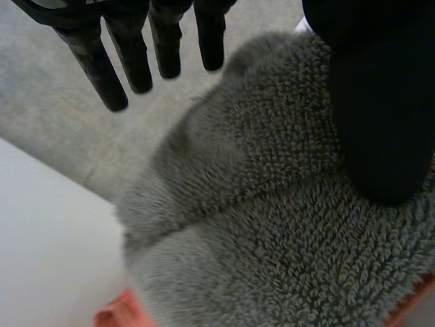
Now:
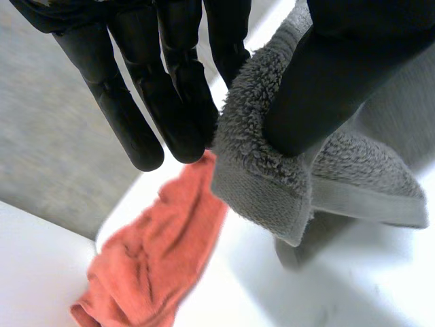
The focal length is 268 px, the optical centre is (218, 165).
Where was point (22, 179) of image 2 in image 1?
[61, 130]
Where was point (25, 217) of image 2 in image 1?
[61, 181]
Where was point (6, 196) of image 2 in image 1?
[40, 153]
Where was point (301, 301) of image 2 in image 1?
out of view
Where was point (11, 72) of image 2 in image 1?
out of view
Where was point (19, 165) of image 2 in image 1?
[57, 108]
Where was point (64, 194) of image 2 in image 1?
[115, 156]
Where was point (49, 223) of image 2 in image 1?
[93, 195]
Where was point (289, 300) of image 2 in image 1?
out of view
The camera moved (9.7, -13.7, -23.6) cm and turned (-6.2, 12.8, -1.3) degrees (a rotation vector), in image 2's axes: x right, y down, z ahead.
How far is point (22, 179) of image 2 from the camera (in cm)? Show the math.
Match in image 1: (61, 130)
Lens distortion: small
Without the rotation = (61, 130) rotated by (6.2, -12.8, 1.3) degrees = (-37, 85)
Shift in y = 85 − 179 = -94 px
Pixels from centre = 85 − 165 = -80 px
Depth = (focal length × move down − pixels from centre × move ahead) ÷ shift = (268 × (-13.7) − (-80) × (-23.6)) ÷ (-94) = (-3671.6 − 1888) ÷ (-94) = -5559.6 ÷ (-94) = 59.1 cm
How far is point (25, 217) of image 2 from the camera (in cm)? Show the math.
Match in image 1: (61, 181)
Lens distortion: small
Without the rotation = (61, 181) rotated by (6.2, -12.8, 1.3) degrees = (-33, 147)
Shift in y = 147 − 217 = -70 px
Pixels from centre = 147 − 165 = -18 px
Depth = (focal length × move down − pixels from centre × move ahead) ÷ shift = (268 × (-13.7) − (-18) × (-23.6)) ÷ (-70) = (-3671.6 − 424.8) ÷ (-70) = -4096.4 ÷ (-70) = 58.5 cm
